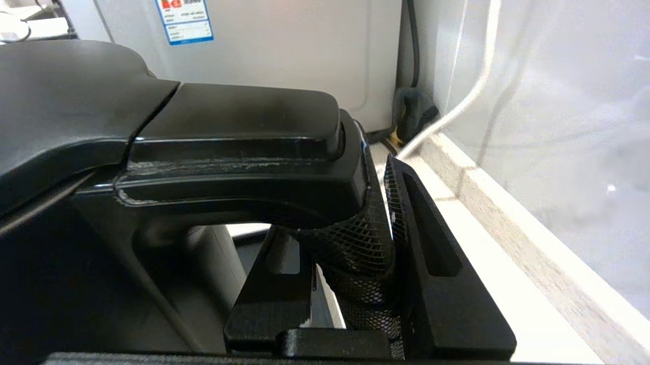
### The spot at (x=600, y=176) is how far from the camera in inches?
approx. 9.2 in

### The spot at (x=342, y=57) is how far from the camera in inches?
approx. 15.1 in

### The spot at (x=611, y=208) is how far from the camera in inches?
approx. 9.0 in

